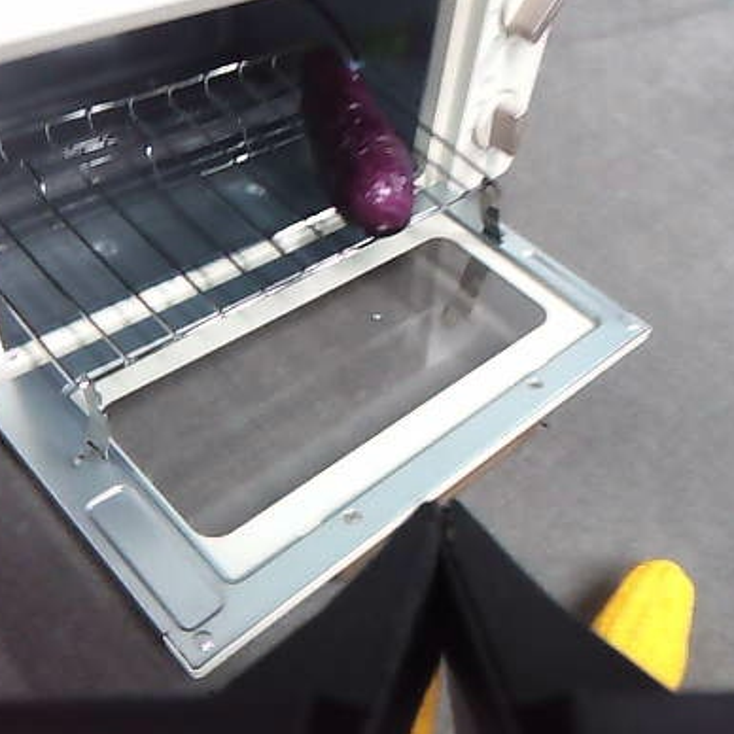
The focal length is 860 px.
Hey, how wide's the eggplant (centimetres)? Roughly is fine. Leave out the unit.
4
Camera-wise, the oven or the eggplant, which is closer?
eggplant
